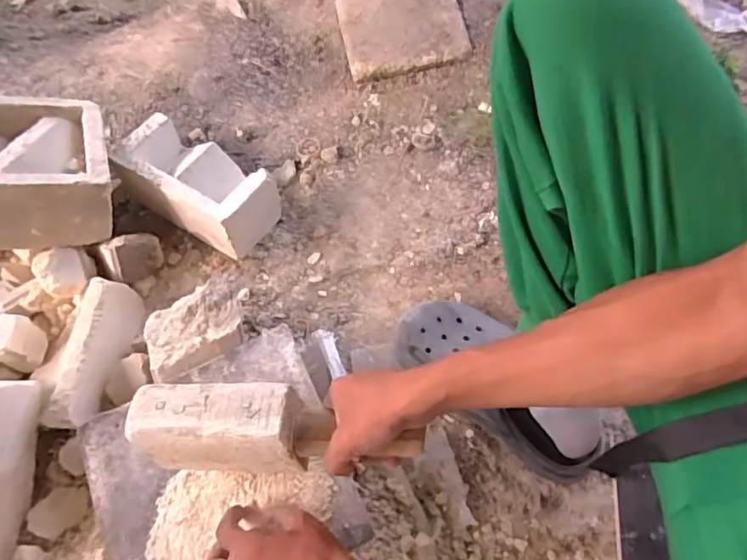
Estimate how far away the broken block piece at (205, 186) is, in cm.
78.5
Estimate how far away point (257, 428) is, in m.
0.463
